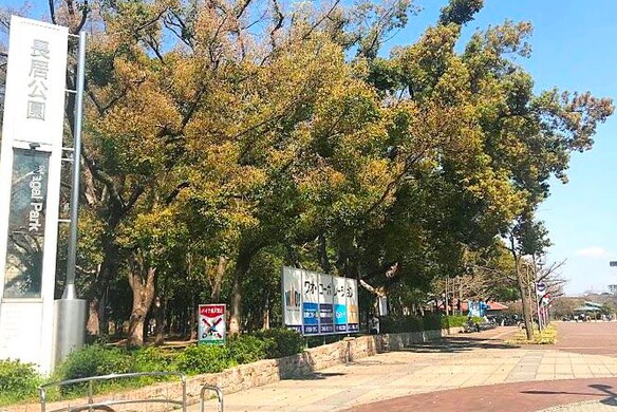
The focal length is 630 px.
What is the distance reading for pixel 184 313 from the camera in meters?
51.1

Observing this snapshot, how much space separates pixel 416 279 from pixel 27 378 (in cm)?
2342

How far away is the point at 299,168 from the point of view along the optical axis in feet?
52.8

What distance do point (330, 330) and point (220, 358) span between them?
5.59m

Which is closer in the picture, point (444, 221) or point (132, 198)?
point (132, 198)

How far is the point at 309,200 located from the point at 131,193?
5528 millimetres

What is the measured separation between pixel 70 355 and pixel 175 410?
7.06 feet

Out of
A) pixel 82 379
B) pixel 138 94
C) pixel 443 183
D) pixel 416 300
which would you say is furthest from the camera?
pixel 416 300

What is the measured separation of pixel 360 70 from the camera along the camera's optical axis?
74.4 feet

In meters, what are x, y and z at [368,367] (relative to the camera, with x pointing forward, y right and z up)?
(20.29, 1.90, -5.13)

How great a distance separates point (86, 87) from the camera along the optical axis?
17.8 m

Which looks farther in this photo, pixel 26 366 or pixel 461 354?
pixel 461 354

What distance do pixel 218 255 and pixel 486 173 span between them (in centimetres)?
1136

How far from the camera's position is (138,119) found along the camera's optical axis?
15075 mm

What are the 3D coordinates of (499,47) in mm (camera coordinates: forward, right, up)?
(28454, 8554, 7132)

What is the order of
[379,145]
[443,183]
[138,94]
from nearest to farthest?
[138,94], [379,145], [443,183]

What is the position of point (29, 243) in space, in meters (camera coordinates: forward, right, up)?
(12.25, -5.41, -0.73)

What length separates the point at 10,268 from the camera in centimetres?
1167

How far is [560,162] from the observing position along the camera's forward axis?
96.1 feet

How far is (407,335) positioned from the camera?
108ft

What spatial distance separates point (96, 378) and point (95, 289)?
37.1ft

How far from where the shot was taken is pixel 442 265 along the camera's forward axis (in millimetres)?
29636

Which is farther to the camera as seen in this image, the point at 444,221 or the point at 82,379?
the point at 444,221
